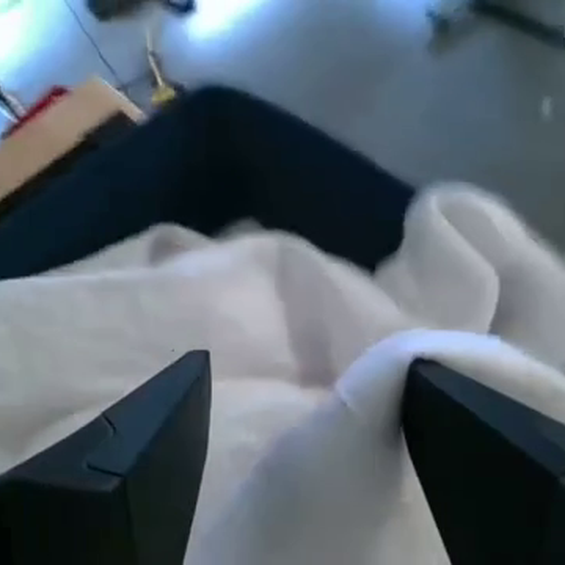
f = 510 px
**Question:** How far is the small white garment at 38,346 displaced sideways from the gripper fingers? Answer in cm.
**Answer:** Probably 11.3 centimetres to the left.

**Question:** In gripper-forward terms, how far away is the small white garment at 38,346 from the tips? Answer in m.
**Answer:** 0.116 metres along the approach axis.

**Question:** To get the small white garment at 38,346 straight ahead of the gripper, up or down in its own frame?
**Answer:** You'd move down.

